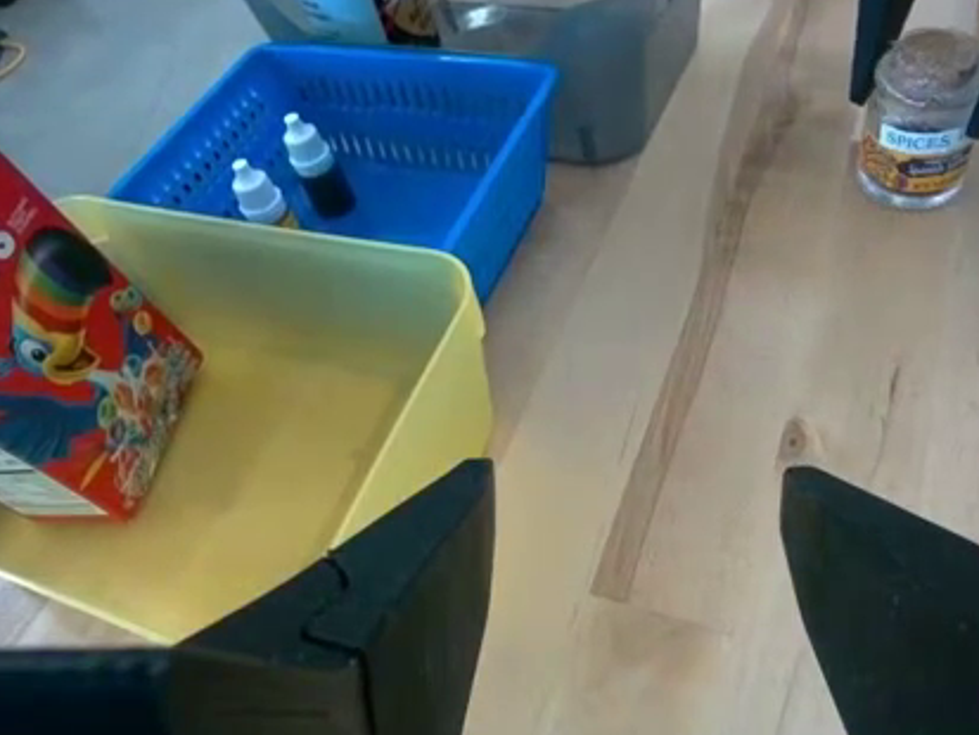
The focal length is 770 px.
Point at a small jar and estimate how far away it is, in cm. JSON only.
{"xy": [913, 148], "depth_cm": 28.0}
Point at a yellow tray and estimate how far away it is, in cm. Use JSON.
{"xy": [340, 399], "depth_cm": 28.9}
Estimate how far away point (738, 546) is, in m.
0.234
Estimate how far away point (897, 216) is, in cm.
30.3
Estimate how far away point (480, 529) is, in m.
0.092
